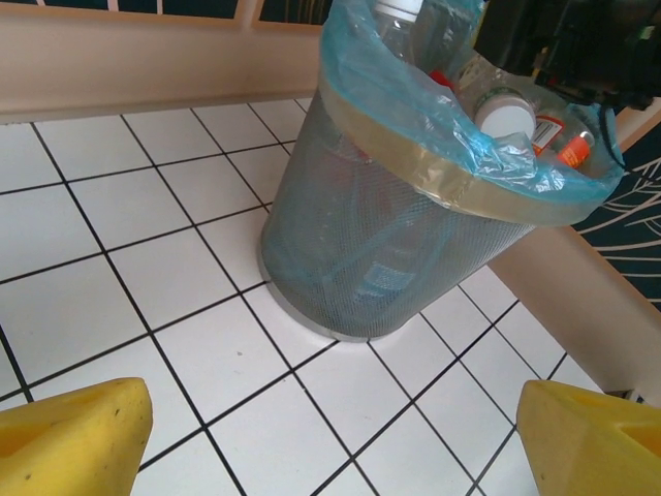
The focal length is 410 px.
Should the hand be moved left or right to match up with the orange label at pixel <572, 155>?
Looks like right.
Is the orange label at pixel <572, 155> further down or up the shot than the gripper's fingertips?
In the shot, the orange label at pixel <572, 155> appears further up.
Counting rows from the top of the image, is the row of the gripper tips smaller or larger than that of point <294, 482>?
The row number is smaller for the gripper tips.
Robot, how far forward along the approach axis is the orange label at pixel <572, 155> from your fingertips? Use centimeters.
Close to 24.4 cm.
